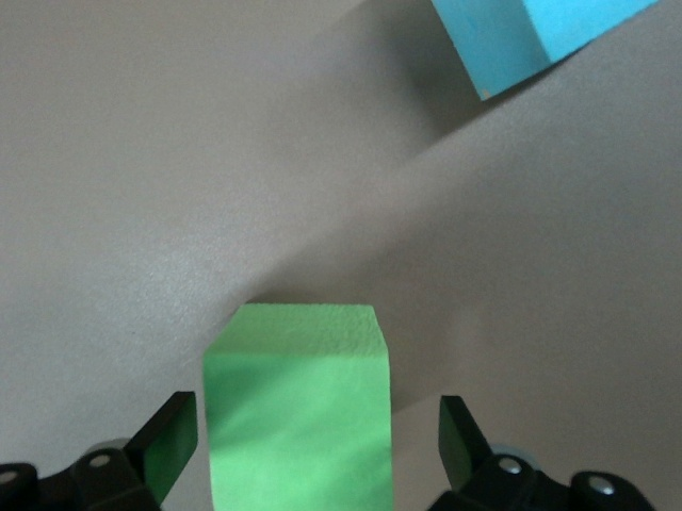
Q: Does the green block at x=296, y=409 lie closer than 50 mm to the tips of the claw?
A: Yes
